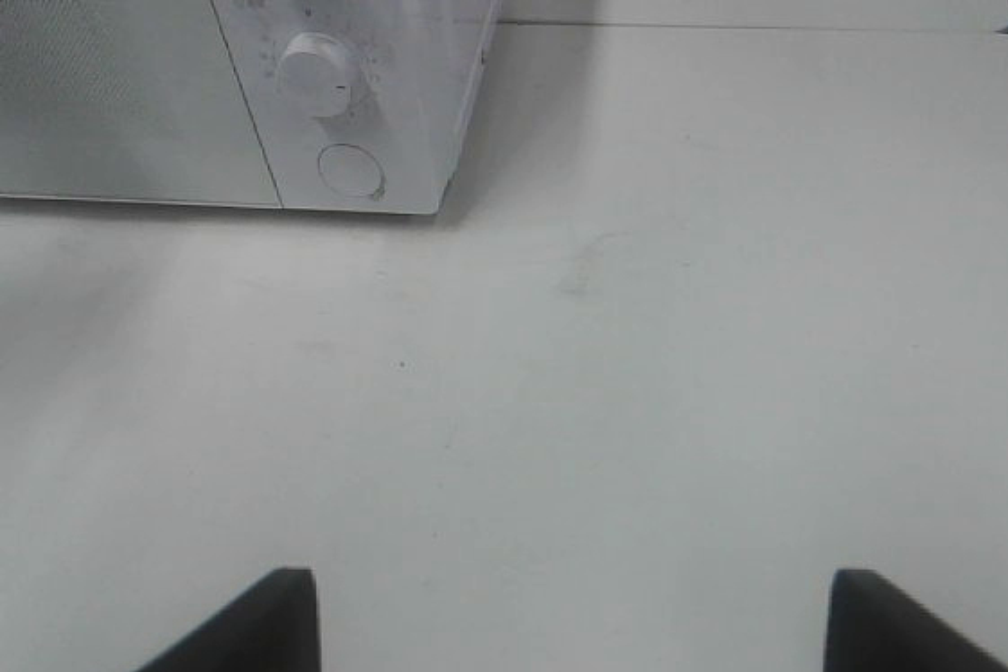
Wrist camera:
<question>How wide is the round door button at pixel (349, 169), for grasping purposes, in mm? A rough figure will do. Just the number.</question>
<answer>35</answer>
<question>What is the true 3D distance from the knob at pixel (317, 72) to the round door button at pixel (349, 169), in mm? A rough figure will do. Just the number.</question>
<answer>69</answer>
